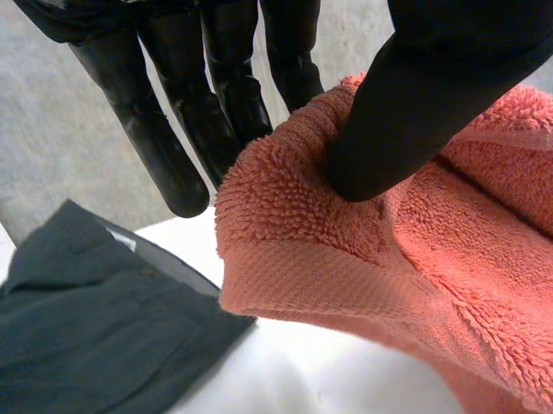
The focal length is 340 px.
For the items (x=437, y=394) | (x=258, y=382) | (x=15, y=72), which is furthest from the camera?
(x=15, y=72)

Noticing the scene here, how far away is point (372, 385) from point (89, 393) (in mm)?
210

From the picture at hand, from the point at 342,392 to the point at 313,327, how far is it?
71 mm

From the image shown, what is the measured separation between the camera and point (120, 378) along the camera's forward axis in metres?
0.269

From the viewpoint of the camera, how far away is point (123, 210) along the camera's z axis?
2.228 feet

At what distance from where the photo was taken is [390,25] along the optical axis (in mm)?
693

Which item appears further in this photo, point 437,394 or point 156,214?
point 156,214

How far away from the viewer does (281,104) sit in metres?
0.693

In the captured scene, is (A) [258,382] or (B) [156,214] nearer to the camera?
(A) [258,382]

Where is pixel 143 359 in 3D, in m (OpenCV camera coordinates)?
(-0.113, 0.127, 0.286)

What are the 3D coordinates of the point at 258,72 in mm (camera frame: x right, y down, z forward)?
(-36, -270, 662)

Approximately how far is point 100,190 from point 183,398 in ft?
1.674

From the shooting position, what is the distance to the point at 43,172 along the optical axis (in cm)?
62.1

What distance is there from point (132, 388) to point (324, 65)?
2.108ft

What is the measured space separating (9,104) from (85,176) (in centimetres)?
16.4

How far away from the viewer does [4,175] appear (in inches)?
23.94

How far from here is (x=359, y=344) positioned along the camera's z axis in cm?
27.8

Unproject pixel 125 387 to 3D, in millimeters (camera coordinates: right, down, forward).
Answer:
(-117, 138, 260)

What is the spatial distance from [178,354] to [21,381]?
11.2 cm

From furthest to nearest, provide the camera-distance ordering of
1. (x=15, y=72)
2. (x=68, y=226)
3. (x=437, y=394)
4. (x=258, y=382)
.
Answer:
1. (x=15, y=72)
2. (x=68, y=226)
3. (x=258, y=382)
4. (x=437, y=394)

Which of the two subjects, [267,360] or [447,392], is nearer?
[447,392]

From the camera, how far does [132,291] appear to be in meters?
0.376

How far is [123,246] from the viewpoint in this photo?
1.495ft
